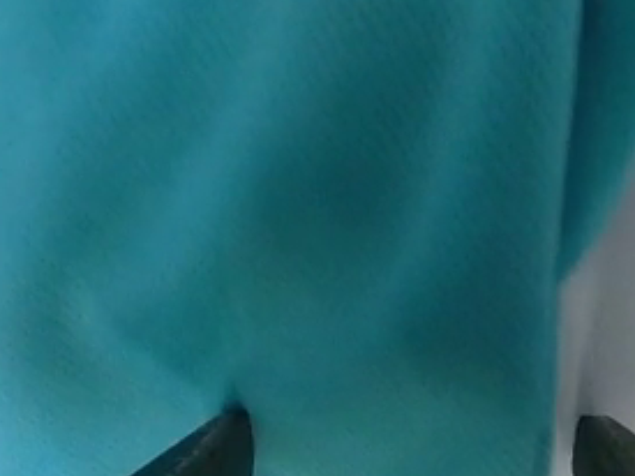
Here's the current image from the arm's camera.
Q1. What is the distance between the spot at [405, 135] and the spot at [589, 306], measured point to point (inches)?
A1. 1.9 in

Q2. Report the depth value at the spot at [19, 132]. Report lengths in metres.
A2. 0.140 m

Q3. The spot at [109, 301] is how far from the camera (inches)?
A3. 5.6 in

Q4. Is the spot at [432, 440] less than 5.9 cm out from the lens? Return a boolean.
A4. false

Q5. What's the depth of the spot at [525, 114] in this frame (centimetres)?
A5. 11.1 cm

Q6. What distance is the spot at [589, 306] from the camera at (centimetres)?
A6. 14.3 cm

